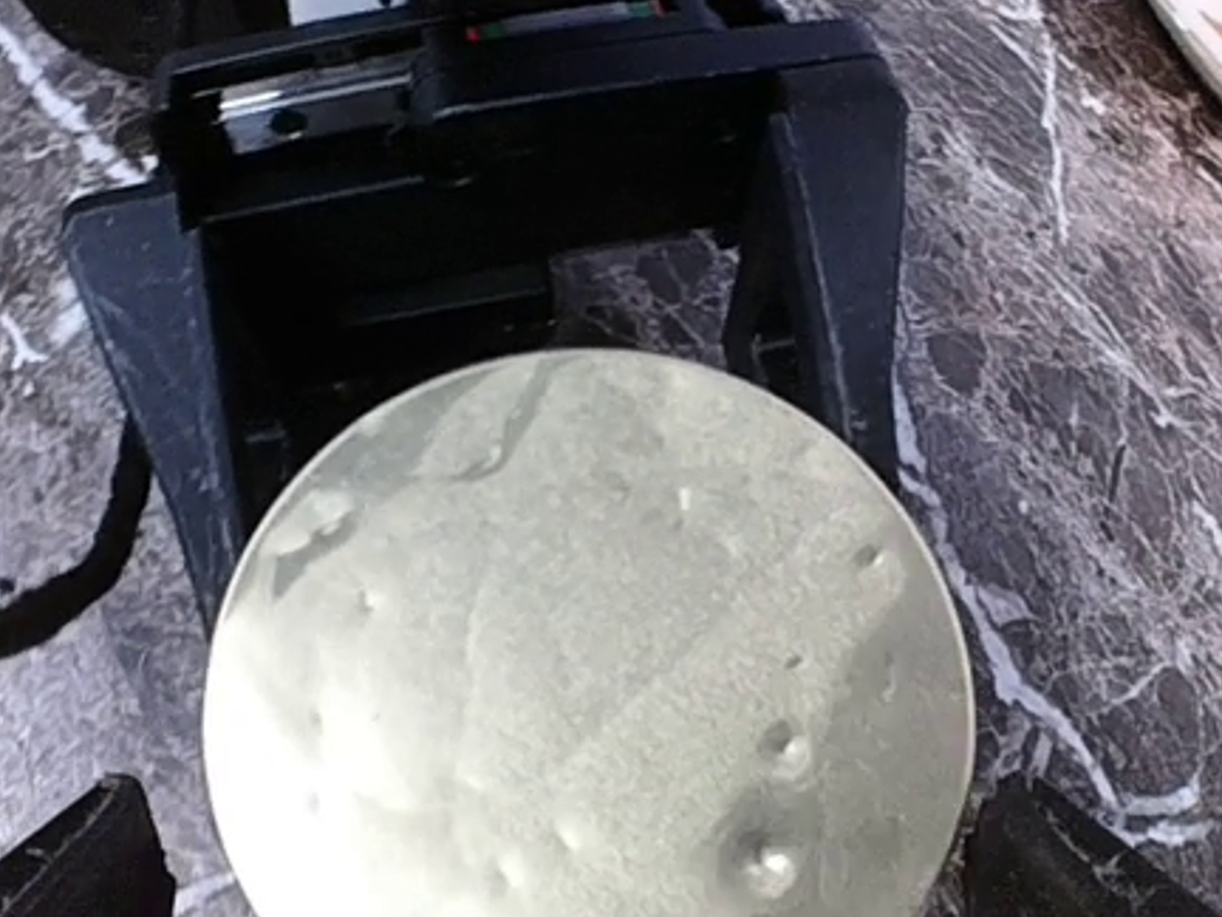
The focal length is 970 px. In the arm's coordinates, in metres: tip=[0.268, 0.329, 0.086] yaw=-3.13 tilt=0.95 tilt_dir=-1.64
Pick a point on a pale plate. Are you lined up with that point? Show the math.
Pale plate: at (586, 720)
Spot straight below the gripper: (567, 844)
Offset right in the picture: about 0.001 m
Offset up in the picture: about 0.013 m
Picture right, in the arm's axes = (cos(yaw), sin(yaw)) = (cos(-3.13), sin(-3.13)) = (-1.000, -0.012)
Picture up, in the arm's axes = (-sin(yaw), cos(yaw)) = (0.012, -1.000)
Move = offset right * picture right + offset up * picture up = 0.001 * (-1.000, -0.012) + 0.013 * (0.012, -1.000) = (-0.001, -0.013) m
New position = tip + move = (0.268, 0.329) + (-0.001, -0.013) = (0.267, 0.316) m
Length of the move = sqrt((-0.001)^2 + (-0.013)^2) = 0.013 m
Lined up (within 0.02 m)? 0.013 < 0.02, so yes
